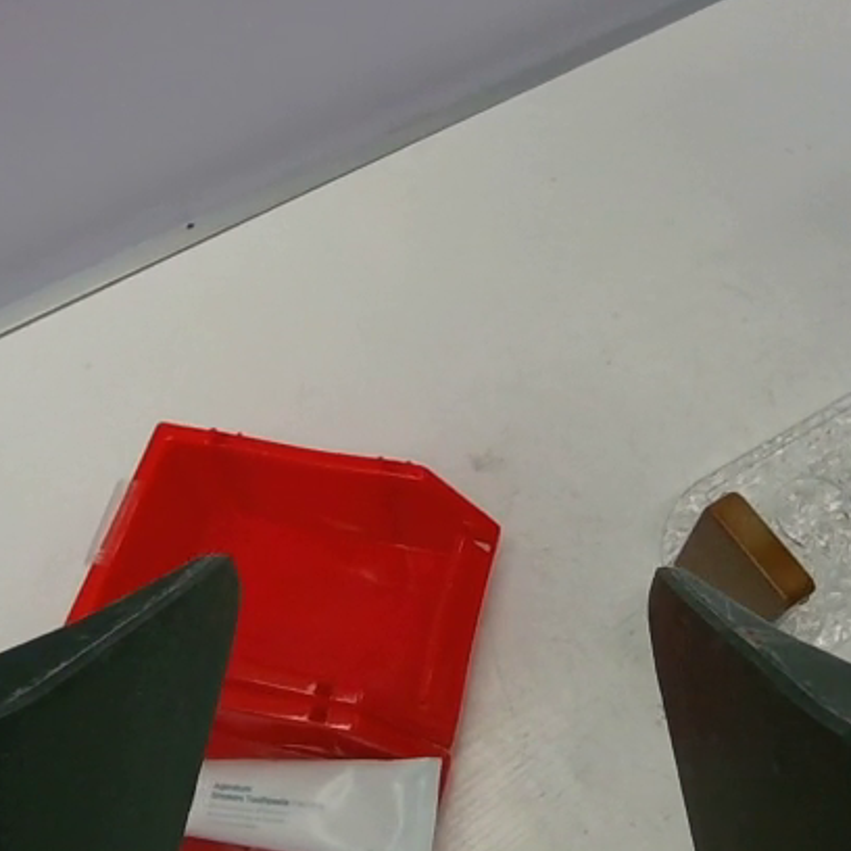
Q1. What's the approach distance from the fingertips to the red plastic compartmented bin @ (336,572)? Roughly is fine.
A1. Around 17 cm.

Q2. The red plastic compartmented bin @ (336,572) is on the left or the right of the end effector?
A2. Left.

